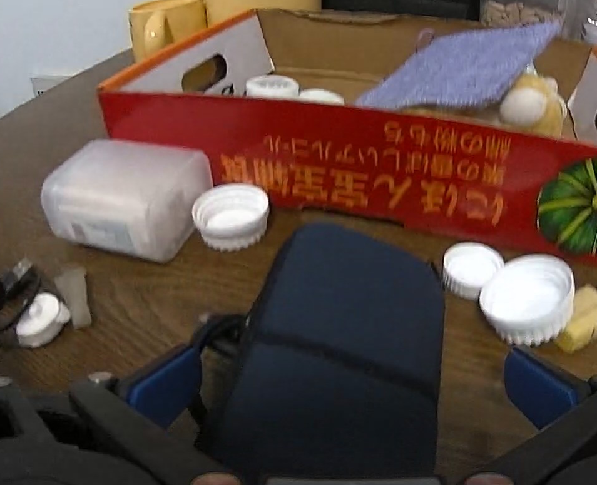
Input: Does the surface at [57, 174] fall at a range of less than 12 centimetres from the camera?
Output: no
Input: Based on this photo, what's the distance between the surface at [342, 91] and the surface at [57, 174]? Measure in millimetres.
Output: ~264 millimetres
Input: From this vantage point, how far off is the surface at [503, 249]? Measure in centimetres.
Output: ~22 centimetres
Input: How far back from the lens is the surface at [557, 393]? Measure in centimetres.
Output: ~9 centimetres
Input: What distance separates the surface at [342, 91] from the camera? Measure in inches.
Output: ~16 inches
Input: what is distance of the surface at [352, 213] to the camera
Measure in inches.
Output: ~10 inches
